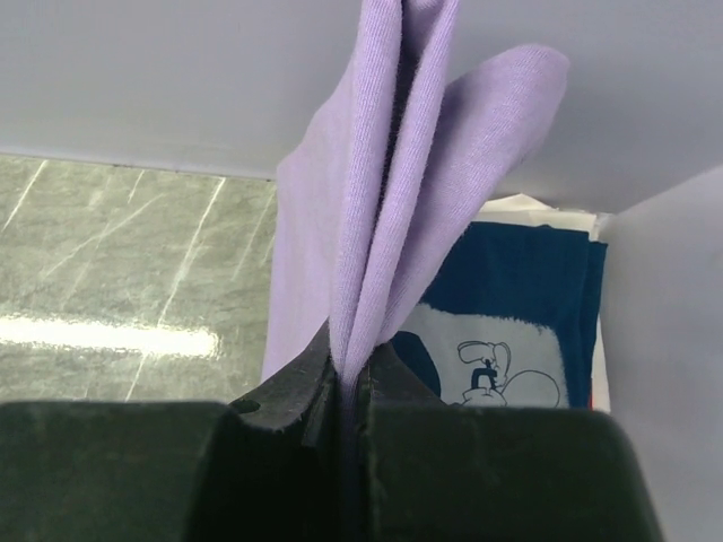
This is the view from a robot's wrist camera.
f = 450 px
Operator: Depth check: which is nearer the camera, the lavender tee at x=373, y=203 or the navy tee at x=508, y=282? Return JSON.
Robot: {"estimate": "lavender tee"}
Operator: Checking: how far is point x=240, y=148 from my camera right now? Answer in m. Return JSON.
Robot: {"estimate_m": 0.337}
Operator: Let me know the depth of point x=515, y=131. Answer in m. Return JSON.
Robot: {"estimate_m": 0.104}
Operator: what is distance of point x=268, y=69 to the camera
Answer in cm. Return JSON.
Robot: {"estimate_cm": 23.5}
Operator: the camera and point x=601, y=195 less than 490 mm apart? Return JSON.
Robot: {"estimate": true}
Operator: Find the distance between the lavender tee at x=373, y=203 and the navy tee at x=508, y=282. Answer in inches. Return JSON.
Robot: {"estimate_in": 10.8}
